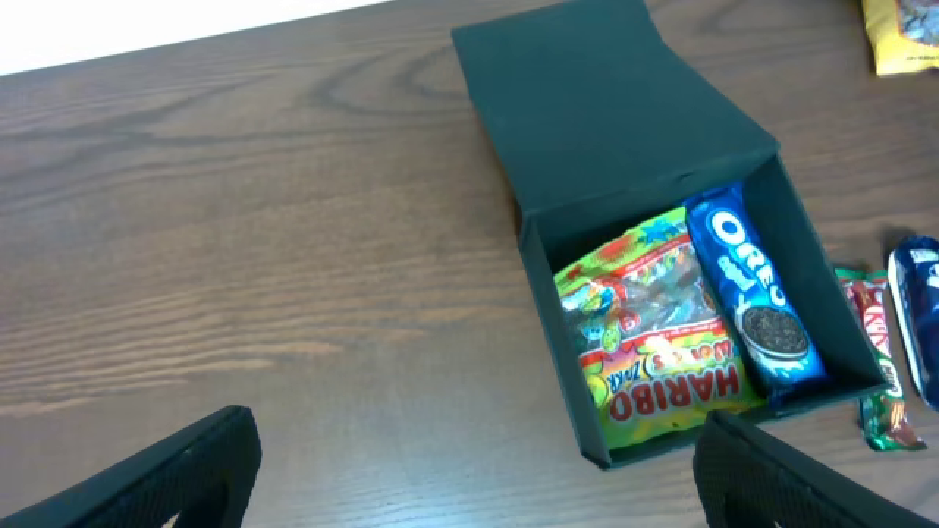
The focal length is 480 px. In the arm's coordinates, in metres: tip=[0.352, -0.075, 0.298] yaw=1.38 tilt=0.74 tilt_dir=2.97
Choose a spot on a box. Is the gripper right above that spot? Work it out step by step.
Box: pixel (621, 137)
Spot straight below the gripper: (479, 410)
Gap right in the image ≈ 0.116 m
Gap up in the image ≈ 0.214 m
Image right, in the arm's axes = (cos(yaw), sin(yaw)) = (cos(1.38), sin(1.38)) = (0.190, 0.982)
Image up, in the arm's axes = (-sin(yaw), cos(yaw)) = (-0.982, 0.190)
Move = gap right · image right + gap up · image up = 0.116 · (0.190, 0.982) + 0.214 · (-0.982, 0.190) = (-0.188, 0.155) m
Target = tip + move = (0.352, -0.075) + (-0.188, 0.155) = (0.164, 0.080) m
Distance to move = √((-0.188)² + 0.155²) = 0.244 m
Lined up (within 0.02 m)? 0.244 ≥ 0.02, so no
